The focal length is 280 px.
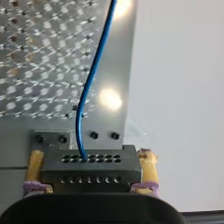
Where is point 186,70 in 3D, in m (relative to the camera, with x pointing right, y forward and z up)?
(0.108, 0.425, 0.061)

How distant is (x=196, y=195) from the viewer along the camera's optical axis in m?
0.47

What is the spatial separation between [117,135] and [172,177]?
5.00 inches

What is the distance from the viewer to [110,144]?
392mm

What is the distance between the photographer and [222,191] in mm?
487

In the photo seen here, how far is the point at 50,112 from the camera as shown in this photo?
36.1 cm

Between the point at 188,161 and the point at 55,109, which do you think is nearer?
the point at 55,109

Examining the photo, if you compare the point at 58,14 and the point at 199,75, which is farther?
the point at 199,75

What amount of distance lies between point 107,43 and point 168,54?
95 mm

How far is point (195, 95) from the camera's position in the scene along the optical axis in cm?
43.7

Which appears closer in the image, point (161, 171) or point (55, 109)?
point (55, 109)

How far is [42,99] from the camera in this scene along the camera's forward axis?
356 mm

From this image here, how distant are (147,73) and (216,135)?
15.6 cm

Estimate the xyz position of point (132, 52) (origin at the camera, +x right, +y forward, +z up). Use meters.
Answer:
(0.027, 0.388, 0.080)

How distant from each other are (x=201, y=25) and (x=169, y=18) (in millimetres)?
51

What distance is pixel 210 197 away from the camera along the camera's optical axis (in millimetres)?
482

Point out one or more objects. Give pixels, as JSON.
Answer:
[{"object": "blue cable", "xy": [88, 89]}, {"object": "dark connector block", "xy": [90, 164]}]

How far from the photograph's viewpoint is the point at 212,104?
448 mm
